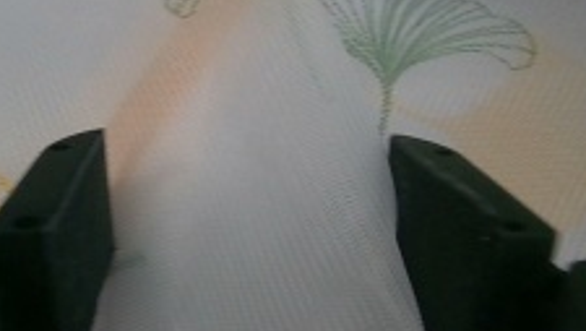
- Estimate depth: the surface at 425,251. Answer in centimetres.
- About 9.0 centimetres
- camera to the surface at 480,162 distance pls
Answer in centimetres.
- About 11.8 centimetres
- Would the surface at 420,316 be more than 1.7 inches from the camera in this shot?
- Yes
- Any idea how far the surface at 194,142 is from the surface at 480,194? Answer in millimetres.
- About 55 millimetres
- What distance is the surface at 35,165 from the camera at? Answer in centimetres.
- About 8.0 centimetres
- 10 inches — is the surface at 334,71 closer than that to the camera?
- Yes
